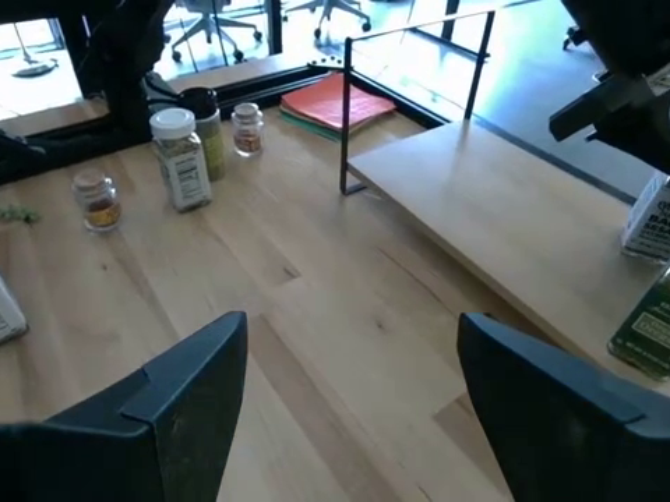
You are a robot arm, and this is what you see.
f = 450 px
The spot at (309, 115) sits 663 mm from the camera.
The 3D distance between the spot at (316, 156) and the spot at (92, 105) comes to 373 mm.
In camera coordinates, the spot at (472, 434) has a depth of 340 mm.
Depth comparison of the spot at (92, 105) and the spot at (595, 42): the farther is the spot at (92, 105).
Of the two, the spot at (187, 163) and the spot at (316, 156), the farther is the spot at (316, 156).
